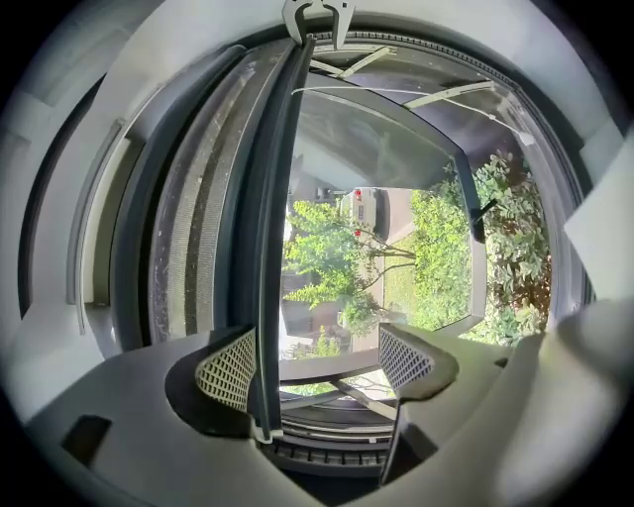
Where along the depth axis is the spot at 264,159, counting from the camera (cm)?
11.0
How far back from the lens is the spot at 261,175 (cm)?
10.9
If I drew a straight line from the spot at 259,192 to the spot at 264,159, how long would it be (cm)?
3.1
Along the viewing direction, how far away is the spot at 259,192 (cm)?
10.7
